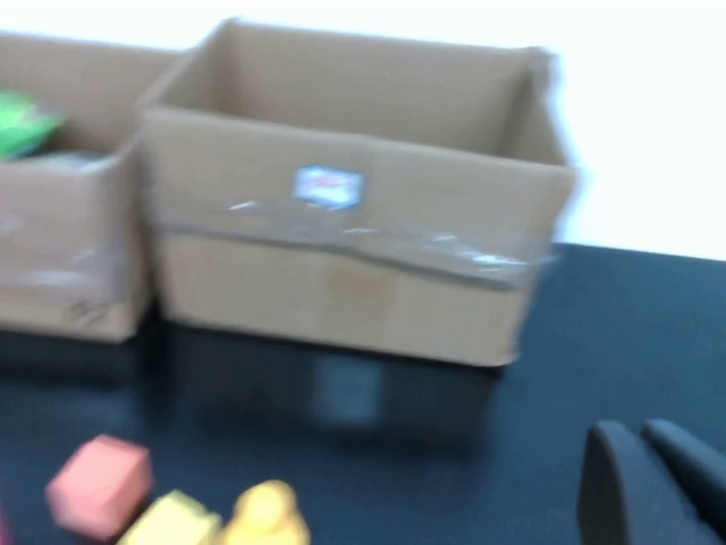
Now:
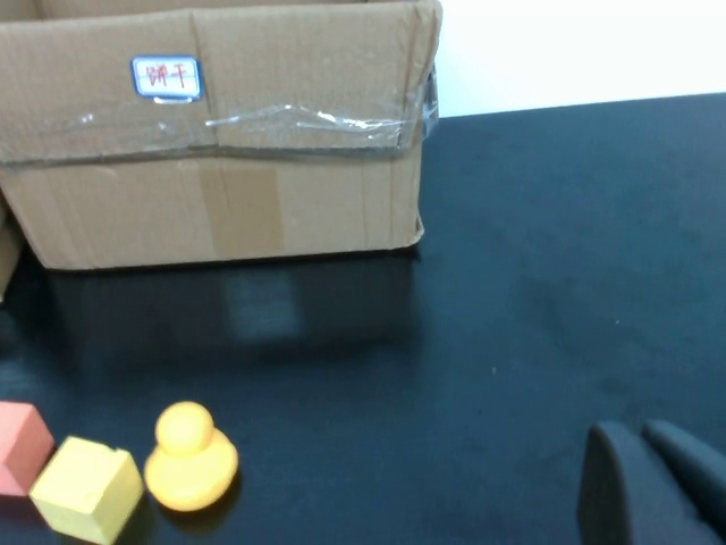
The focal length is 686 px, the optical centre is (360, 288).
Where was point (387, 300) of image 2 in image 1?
[467, 415]
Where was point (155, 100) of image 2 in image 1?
[312, 202]
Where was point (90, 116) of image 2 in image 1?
[252, 203]
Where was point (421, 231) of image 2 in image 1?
[510, 355]
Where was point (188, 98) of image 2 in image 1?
[342, 206]
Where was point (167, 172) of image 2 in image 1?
[300, 260]
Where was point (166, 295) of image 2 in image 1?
[268, 365]
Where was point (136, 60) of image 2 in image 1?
[306, 168]
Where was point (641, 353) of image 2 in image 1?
hidden
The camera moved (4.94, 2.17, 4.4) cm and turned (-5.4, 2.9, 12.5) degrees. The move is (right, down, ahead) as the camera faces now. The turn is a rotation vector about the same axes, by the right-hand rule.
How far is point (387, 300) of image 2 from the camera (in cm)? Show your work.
In image 1: (467, 415)
Lens distortion: small
Without the rotation = (467, 415) rotated by (5.4, -2.9, -12.5) degrees = (448, 327)
Parallax in x = 448 - 387 = 61 px
Pixels from centre = 448 - 360 = 88 px
Depth = (focal length · move right - pixels from centre · move ahead) / parallax = (686 · 4.94 - 88 · 4.4) / 61 = (3388.84 - 387.2) / 61 = 3001.64 / 61 = 49.2 cm
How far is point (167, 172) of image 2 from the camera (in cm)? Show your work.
In image 1: (300, 260)
Lens distortion: small
Without the rotation = (300, 260) rotated by (5.4, -2.9, -12.5) degrees = (253, 213)
Parallax in x = 253 - 167 = 86 px
Pixels from centre = 253 - 360 = -107 px
Depth = (focal length · move right - pixels from centre · move ahead) / parallax = (686 · 4.94 - (-107) · 4.4) / 86 = (3388.84 - (-470.8)) / 86 = 3859.64 / 86 = 44.9 cm
